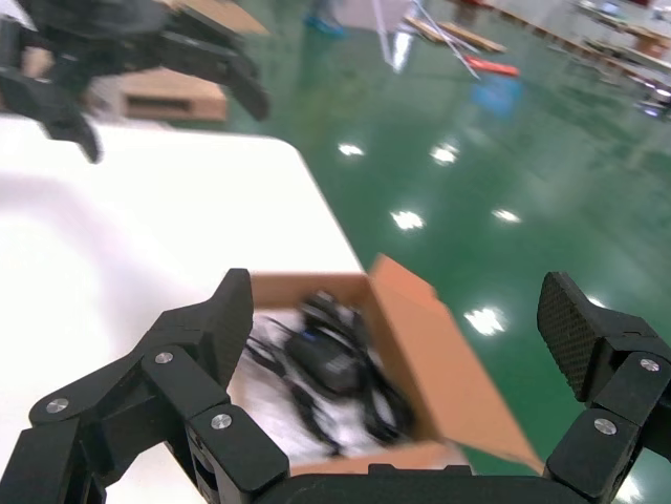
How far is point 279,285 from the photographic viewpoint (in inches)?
21.61

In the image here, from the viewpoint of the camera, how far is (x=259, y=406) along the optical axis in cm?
46.0

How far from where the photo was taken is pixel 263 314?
1.823ft

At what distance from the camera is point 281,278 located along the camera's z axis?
1.788 feet

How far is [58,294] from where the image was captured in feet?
1.712

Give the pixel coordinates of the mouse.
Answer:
(327,363)

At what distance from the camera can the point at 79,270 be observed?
0.554 m

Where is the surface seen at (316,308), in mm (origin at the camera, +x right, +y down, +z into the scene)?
(-22, 68, 556)

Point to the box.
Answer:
(436,357)

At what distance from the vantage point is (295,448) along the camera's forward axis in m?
0.433

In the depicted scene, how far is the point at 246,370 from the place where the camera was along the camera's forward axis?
0.488 metres
